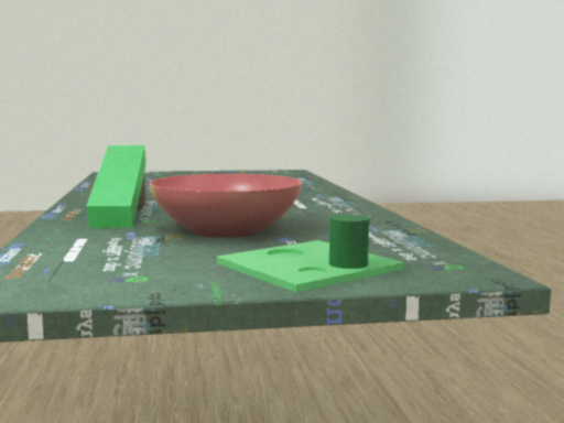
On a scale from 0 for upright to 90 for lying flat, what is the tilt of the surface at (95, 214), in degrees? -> 21°
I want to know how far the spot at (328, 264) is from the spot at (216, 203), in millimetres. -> 204 mm
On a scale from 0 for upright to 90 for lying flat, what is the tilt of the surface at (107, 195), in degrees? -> 69°
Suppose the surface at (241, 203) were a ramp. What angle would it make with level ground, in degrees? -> 69°
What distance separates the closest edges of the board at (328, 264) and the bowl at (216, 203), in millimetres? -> 74 mm
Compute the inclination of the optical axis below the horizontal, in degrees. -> 9°
